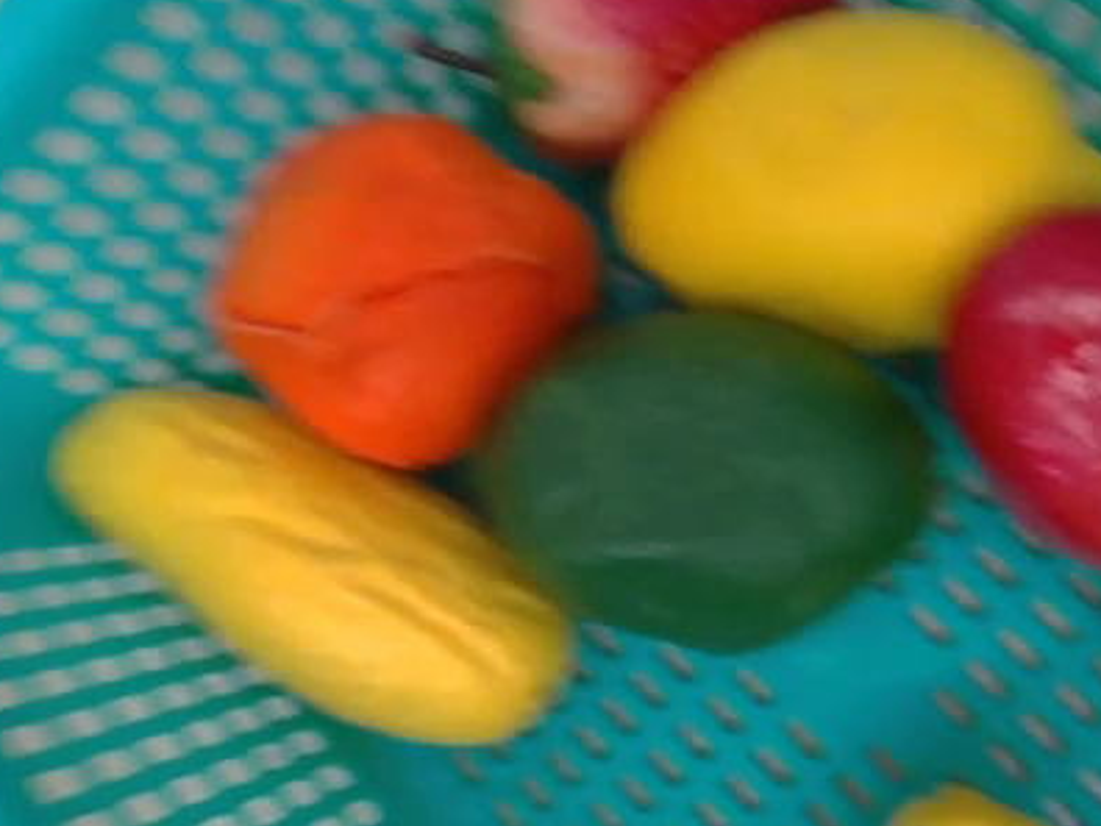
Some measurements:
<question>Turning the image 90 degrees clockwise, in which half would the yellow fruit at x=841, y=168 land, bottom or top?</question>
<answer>Bottom</answer>
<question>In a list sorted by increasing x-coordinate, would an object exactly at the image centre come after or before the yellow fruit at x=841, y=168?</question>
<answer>Before</answer>
